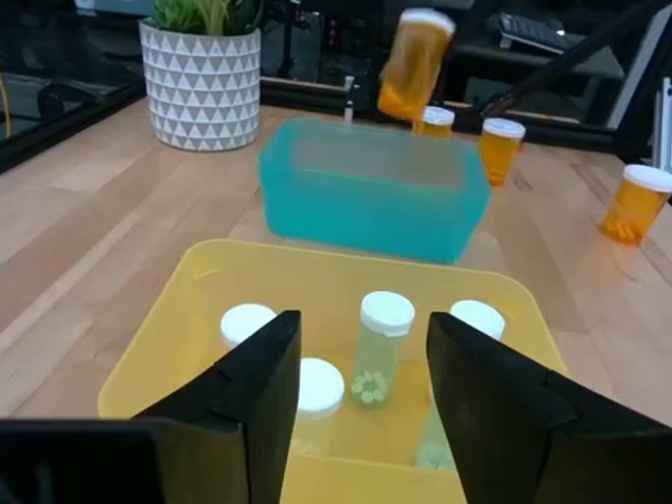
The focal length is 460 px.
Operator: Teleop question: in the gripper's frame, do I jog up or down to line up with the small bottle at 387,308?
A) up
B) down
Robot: B
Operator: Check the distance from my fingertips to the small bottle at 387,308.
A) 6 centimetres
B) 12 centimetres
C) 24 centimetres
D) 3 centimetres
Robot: B
